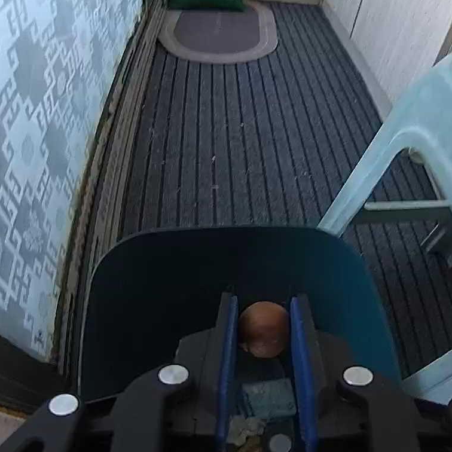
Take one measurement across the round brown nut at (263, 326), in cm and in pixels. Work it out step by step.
Actual span: about 2.0 cm
Endpoints: (263, 301), (263, 359)
Span in the image = 359 - 301 = 58 px
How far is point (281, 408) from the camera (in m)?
0.443
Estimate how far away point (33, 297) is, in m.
0.308
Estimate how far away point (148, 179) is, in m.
0.681
